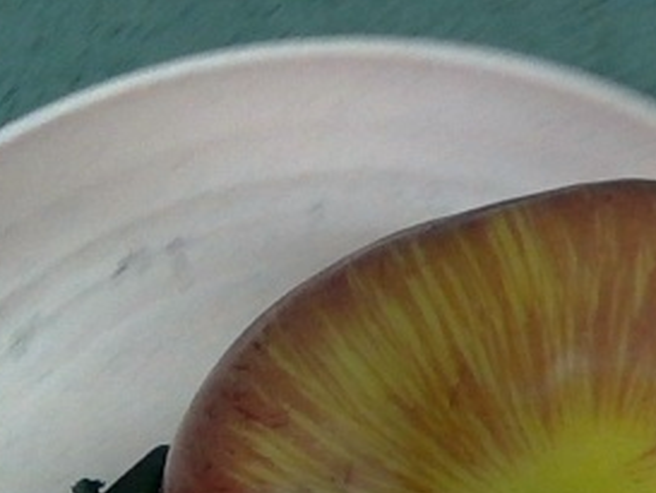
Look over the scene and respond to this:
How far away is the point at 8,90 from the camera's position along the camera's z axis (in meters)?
0.207

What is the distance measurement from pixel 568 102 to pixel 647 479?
0.350 ft

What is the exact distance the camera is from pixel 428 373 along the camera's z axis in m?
0.074

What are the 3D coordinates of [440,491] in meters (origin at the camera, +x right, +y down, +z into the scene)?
(0.009, 0.018, 0.071)

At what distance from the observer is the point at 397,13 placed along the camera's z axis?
0.208m

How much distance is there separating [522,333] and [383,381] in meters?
0.011

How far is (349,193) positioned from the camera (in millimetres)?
178

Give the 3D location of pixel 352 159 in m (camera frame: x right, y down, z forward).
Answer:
(0.005, -0.015, 0.177)

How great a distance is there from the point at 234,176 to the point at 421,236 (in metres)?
0.100

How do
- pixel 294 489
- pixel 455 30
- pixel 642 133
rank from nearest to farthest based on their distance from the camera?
pixel 294 489, pixel 642 133, pixel 455 30

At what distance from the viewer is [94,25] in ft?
0.694

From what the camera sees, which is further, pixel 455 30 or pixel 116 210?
pixel 455 30

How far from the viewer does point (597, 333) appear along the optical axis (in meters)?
0.072

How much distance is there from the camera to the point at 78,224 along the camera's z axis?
174 millimetres

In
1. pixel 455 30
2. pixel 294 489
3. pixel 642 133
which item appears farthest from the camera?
pixel 455 30

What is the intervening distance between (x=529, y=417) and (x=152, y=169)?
116mm

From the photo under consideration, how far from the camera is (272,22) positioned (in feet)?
0.685

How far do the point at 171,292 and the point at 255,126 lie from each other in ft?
0.109

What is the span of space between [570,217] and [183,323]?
110 millimetres

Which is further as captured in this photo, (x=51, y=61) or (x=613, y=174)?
(x=51, y=61)

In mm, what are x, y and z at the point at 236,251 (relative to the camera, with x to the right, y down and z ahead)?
(-16, 1, 178)

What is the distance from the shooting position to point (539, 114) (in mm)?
167
